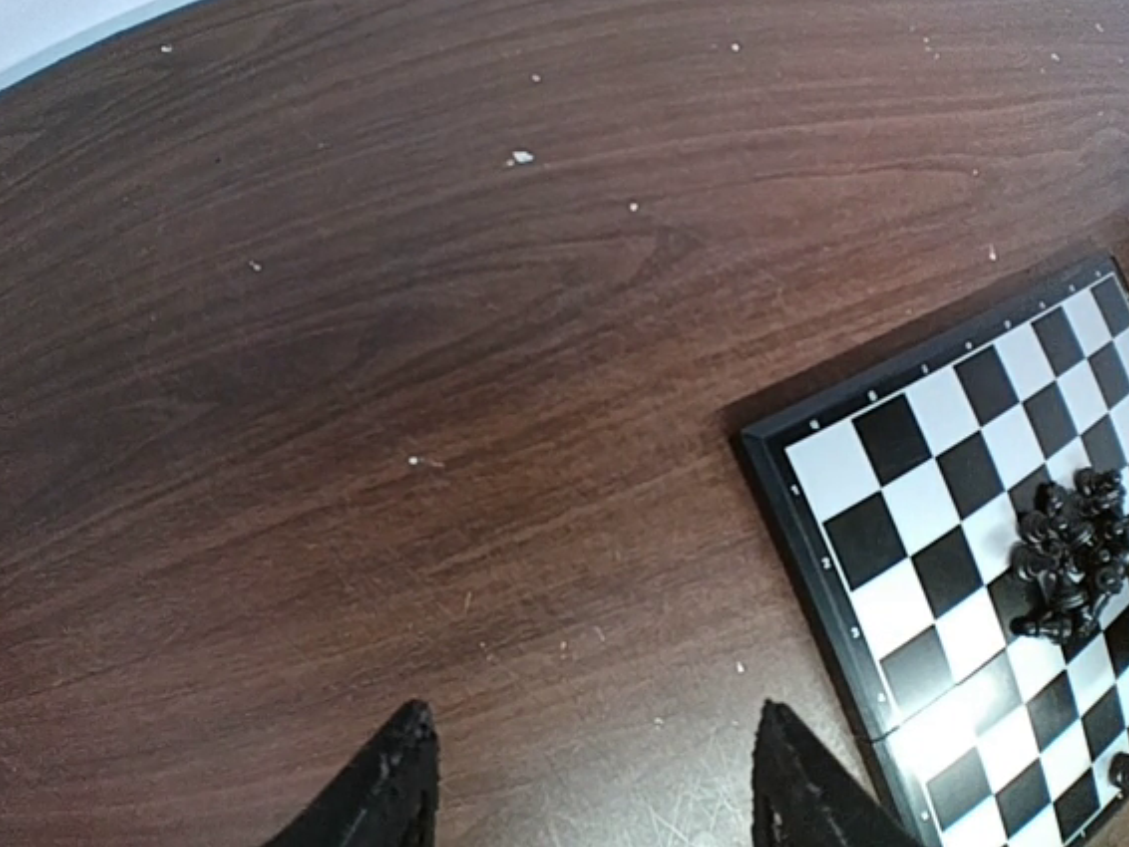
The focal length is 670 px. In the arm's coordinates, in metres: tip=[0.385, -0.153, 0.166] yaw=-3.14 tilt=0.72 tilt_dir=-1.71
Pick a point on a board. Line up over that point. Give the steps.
Board: pixel (898, 479)
Spot straight below the gripper: (546, 646)
Offset right in the picture ≈ 0.143 m
Offset up in the picture ≈ 0.064 m
Picture right, in the arm's axes = (cos(yaw), sin(yaw)) = (cos(-3.14), sin(-3.14)) = (-1.000, -0.002)
Picture up, in the arm's axes = (-sin(yaw), cos(yaw)) = (0.002, -1.000)
Move = offset right * picture right + offset up * picture up = 0.143 * (-1.000, -0.002) + 0.064 * (0.002, -1.000) = (-0.143, -0.064) m
New position = tip + move = (0.385, -0.153) + (-0.143, -0.064) = (0.242, -0.217) m
Distance to move = sqrt((-0.143)^2 + (-0.064)^2) = 0.157 m
Lined up to begin with (within 0.02 m)? 0.157 >= 0.02, so no
